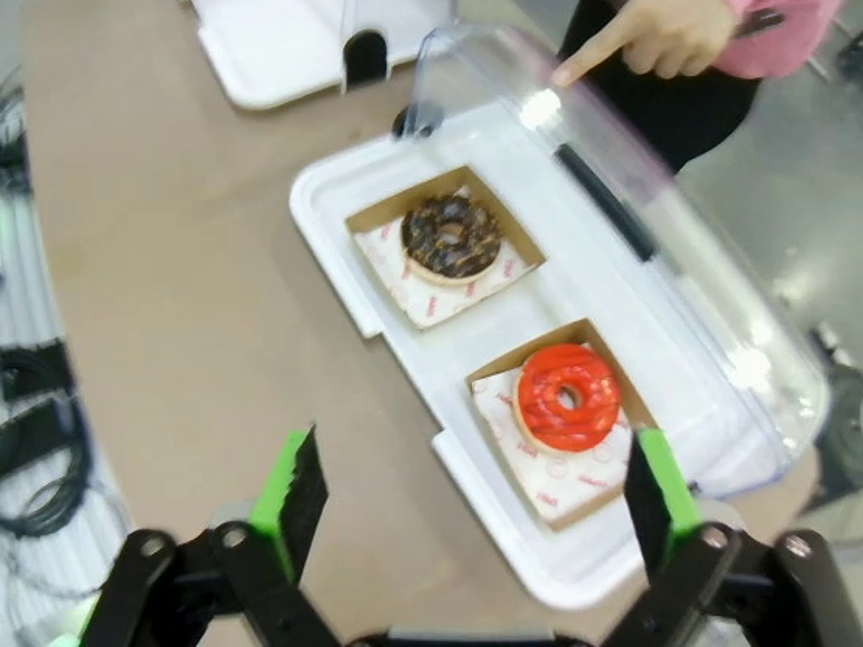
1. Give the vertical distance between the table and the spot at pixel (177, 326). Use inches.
0.0 inches
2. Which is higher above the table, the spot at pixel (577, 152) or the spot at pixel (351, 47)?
the spot at pixel (577, 152)
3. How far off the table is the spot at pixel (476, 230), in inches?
1.5 inches
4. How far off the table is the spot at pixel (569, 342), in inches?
0.9 inches
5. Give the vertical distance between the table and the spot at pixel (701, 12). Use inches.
10.6 inches
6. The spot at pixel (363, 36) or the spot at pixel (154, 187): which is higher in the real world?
the spot at pixel (363, 36)
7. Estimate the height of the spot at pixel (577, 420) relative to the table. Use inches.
1.7 inches
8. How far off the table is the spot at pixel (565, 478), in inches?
0.7 inches
